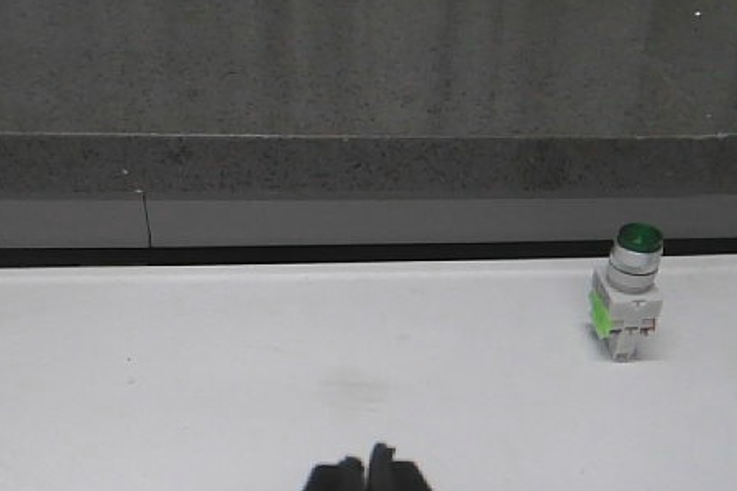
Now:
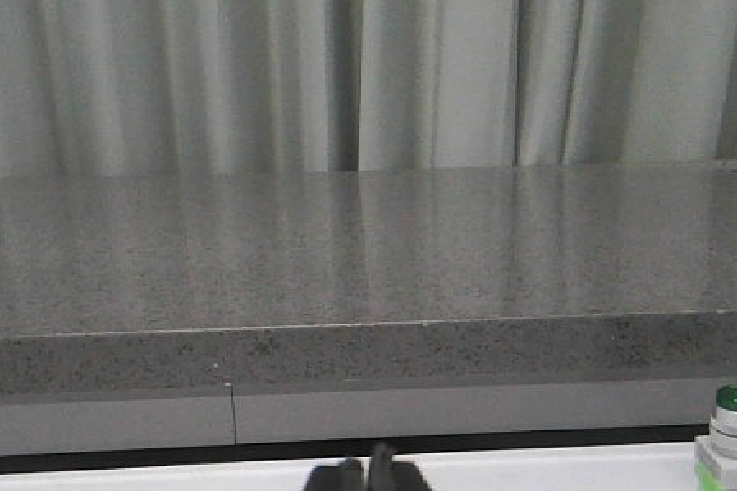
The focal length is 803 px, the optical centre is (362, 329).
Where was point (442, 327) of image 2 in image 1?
[362, 142]
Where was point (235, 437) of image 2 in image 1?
[149, 241]
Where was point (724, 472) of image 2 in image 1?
[614, 304]
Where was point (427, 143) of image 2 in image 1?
out of view
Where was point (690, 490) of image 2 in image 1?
[581, 310]
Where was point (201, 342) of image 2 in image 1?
[107, 147]
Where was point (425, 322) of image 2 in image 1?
[345, 137]
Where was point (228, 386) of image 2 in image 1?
[140, 193]
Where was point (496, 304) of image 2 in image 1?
[420, 116]
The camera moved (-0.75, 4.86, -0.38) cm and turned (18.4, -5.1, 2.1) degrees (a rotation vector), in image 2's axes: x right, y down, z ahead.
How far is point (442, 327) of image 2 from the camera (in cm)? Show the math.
In image 1: (362, 142)
Lens distortion: small
With the camera's turn undone = (362, 142) rotated by (-18.4, 5.1, -2.1) degrees = (431, 402)
Disparity in y = 402 - 327 = 75 px
Pixels from centre = 402 - 329 = 73 px
Depth = (focal length · move down - pixels from centre · move ahead) / disparity = (803 · 4.86 - 73 · (-0.38)) / 75 = (3902.58 - (-27.74)) / 75 = 3930.32 / 75 = 52.4 cm
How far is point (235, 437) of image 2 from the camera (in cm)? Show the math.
In image 1: (149, 241)
Lens distortion: small
With the camera's turn undone = (149, 241) rotated by (-18.4, 5.1, -2.1) degrees = (223, 508)
Disparity in y = 508 - 437 = 71 px
Pixels from centre = 508 - 329 = 179 px
Depth = (focal length · move down - pixels from centre · move ahead) / disparity = (803 · 4.86 - 179 · (-0.38)) / 71 = (3902.58 - (-68.02)) / 71 = 3970.6 / 71 = 55.9 cm
